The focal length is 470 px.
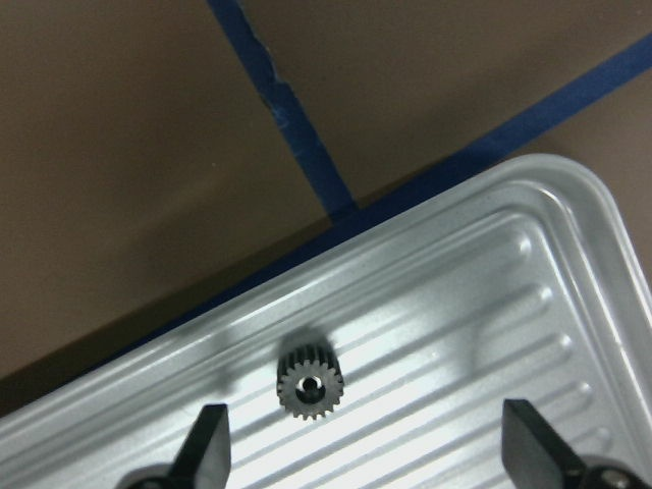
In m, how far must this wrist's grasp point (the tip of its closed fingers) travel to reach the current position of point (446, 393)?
0.031

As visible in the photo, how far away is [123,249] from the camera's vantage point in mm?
155

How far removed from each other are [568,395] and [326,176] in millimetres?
118

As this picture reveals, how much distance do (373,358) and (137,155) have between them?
0.103 meters

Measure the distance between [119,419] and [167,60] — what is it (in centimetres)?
11.9

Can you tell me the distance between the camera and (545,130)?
160 mm

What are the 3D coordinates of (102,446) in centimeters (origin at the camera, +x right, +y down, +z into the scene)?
(-7.7, 6.9, 16.1)

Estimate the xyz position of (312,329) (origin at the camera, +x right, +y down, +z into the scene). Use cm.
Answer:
(-0.5, 2.9, 16.1)

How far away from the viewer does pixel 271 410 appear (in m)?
0.163

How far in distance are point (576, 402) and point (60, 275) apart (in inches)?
7.27

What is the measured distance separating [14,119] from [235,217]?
7.5 cm

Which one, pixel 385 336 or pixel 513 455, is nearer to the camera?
pixel 513 455

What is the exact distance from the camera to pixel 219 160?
15.4 centimetres

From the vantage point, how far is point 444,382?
167 millimetres

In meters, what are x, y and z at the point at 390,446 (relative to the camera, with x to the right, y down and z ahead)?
(0.022, 0.072, 0.168)

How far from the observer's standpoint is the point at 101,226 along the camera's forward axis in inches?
6.06

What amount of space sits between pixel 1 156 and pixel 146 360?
7.9 centimetres

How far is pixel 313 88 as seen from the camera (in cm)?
15.3

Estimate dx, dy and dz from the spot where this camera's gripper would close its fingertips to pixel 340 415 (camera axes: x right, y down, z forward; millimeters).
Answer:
(-7, 2, 5)

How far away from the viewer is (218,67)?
0.494 ft

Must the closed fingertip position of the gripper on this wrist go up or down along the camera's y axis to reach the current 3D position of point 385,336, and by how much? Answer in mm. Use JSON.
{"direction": "up", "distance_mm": 26}

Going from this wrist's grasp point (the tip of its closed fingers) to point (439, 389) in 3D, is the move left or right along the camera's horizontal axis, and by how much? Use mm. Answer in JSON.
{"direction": "right", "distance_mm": 28}

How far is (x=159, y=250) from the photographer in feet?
0.511
